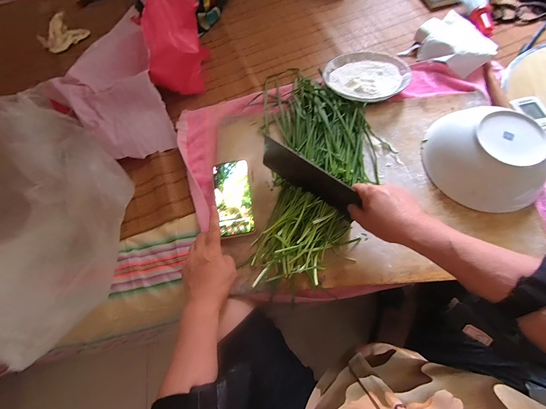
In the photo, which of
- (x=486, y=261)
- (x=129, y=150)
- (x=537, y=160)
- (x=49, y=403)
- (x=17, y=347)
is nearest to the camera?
(x=486, y=261)

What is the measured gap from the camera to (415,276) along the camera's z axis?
396 millimetres

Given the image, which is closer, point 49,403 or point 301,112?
point 301,112

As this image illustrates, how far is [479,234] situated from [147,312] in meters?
0.617

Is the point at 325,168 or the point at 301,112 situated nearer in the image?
the point at 325,168

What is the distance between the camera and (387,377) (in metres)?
0.308

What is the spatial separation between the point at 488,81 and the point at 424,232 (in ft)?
1.553

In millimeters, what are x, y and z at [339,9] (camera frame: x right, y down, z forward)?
(187, -549, 661)

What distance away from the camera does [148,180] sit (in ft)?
1.684

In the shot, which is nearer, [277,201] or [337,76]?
[277,201]

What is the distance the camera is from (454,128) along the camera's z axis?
427mm

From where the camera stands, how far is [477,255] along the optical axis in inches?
10.14

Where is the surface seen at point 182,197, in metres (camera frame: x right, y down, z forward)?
(-0.191, -0.015, 0.495)

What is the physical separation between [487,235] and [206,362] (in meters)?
0.493

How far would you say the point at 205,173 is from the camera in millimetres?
508

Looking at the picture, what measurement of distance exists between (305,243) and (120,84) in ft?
1.713

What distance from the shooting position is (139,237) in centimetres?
47.0

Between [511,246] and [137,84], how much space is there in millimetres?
799

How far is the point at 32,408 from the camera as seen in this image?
72.4cm

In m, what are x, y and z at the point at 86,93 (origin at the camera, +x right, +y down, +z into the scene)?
(-0.389, -0.232, 0.491)

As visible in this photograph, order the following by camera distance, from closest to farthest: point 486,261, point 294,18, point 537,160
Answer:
point 486,261
point 537,160
point 294,18

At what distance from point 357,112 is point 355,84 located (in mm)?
92

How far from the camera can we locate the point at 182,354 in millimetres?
293
